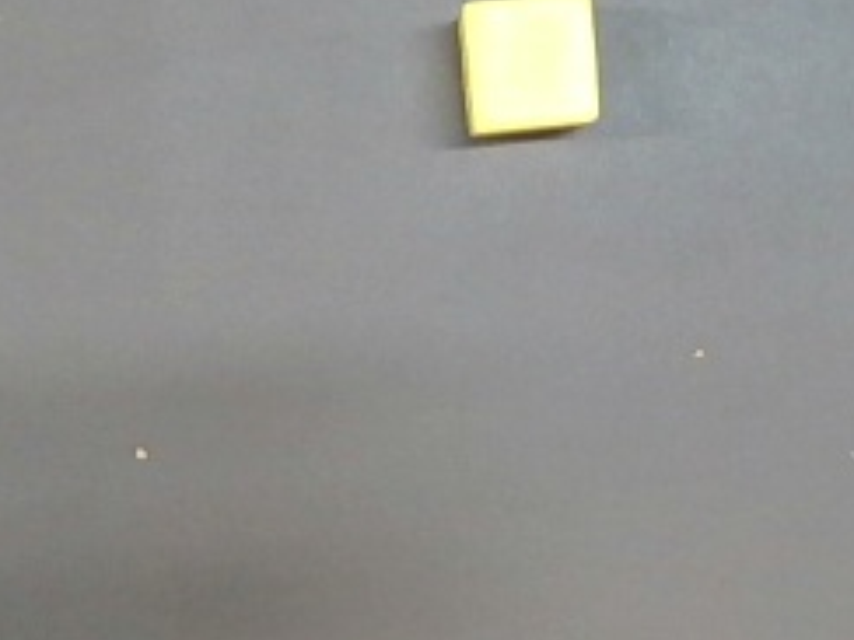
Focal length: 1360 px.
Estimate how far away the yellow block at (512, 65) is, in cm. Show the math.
Actual size ≈ 5.1 cm
Opposite edges: (462, 70), (595, 59)
Size in pixels = √((595 − 462)² + (70 − 59)²) = 133 px
Distance from the camera = focal length × actual size ÷ size in pixels = 1360 × 5.1 ÷ 133 = 52.2 cm
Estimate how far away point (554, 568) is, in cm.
59.4
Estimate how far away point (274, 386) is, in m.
0.583
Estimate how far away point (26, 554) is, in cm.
59.7
